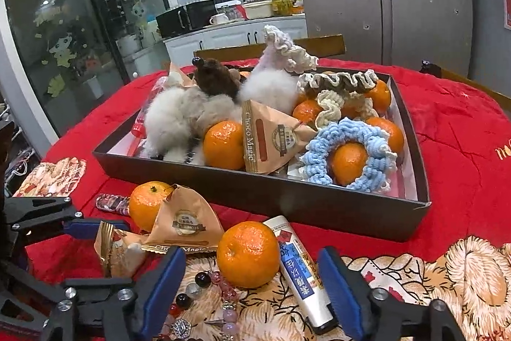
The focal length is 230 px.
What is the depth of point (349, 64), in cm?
34.6
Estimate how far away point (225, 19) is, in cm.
146.0
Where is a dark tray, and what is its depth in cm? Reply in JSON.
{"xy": [331, 207], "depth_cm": 12.7}
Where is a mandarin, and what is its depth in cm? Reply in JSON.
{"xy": [396, 136], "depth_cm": 14.6}
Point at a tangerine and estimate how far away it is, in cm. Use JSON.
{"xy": [247, 250], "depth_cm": 11.5}
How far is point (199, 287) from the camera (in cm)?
12.9
